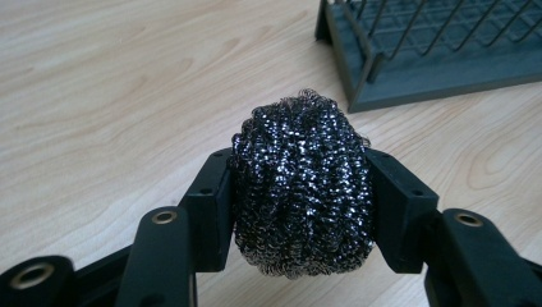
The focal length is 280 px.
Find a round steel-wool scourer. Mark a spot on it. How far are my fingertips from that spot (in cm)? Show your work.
Where the fingertips would meet: at (294, 172), depth ≈ 11.4 cm
Round steel-wool scourer: at (303, 209), depth ≈ 7.9 cm
Ahead = object depth − fingertip depth = 7.9 − 11.4 = -3.5 cm
Right of the fingertips ≈ 0.0 cm
Down from the fingertips ≈ 0.8 cm
Straight-line distance = √(ahead² + right² + down²) = √((-3.5)² + 0.0² + 0.8²) = 3.6 cm
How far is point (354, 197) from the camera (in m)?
0.080
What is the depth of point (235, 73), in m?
0.243
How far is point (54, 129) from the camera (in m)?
0.205
